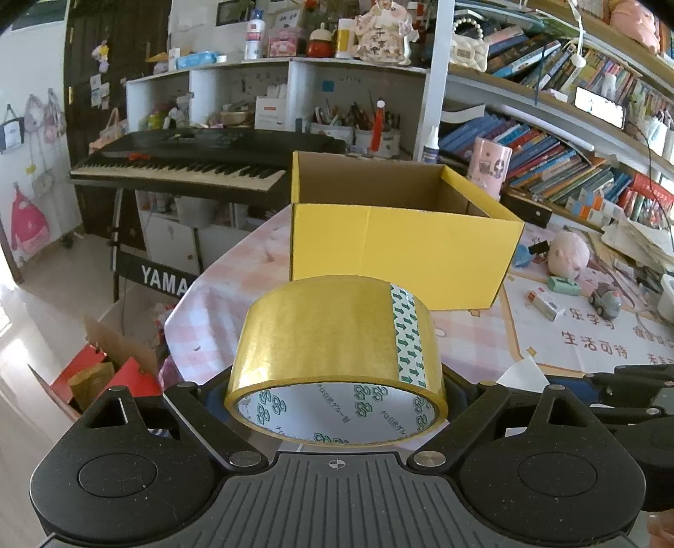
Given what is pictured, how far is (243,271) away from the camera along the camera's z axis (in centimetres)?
36.9

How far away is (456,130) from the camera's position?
74.0 centimetres

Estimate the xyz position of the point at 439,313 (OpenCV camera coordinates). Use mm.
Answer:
(113, 25, 343)

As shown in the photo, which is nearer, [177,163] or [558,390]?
[558,390]

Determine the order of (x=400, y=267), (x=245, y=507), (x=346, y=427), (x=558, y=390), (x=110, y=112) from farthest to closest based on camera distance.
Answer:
1. (x=110, y=112)
2. (x=400, y=267)
3. (x=346, y=427)
4. (x=558, y=390)
5. (x=245, y=507)

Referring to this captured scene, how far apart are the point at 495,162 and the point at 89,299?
6.216 ft

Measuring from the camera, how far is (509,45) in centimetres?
54.0

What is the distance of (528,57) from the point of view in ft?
1.72

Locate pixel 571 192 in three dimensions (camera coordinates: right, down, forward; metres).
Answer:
(0.675, -0.285, 0.701)

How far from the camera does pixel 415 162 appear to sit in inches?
17.52

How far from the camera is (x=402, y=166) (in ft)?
1.46

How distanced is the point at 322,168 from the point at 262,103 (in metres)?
0.65

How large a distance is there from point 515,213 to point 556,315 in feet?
1.36

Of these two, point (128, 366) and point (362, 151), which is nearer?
point (128, 366)

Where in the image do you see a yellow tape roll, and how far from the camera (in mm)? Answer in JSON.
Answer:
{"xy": [337, 350], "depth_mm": 93}

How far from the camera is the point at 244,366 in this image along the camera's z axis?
0.336ft

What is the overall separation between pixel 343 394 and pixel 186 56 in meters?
1.24

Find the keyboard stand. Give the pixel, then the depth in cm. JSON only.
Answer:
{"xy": [162, 276], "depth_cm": 99.6}

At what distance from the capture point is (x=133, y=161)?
74.9cm
